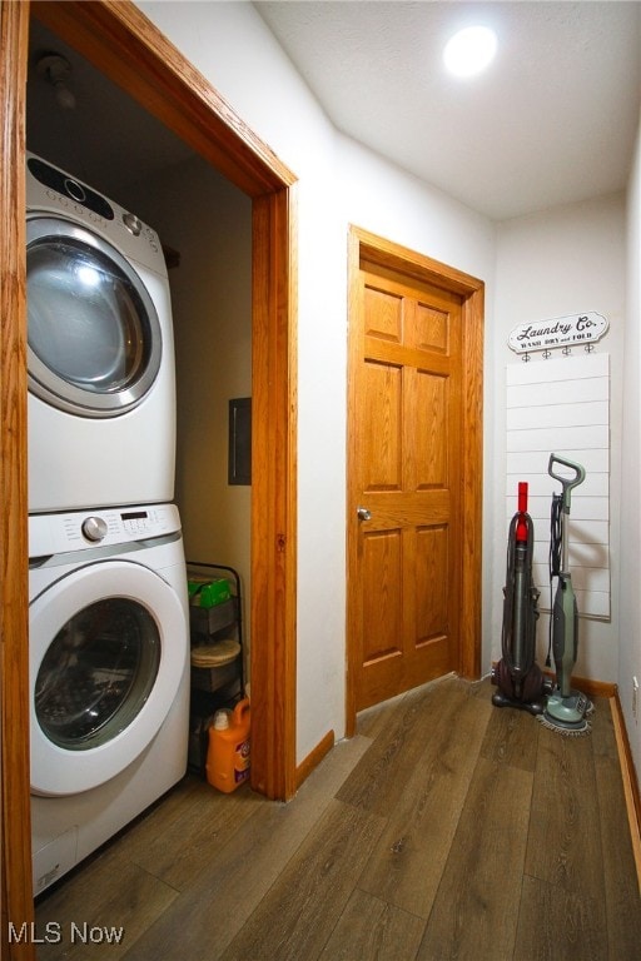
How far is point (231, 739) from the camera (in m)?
1.460
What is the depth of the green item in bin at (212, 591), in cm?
157.7
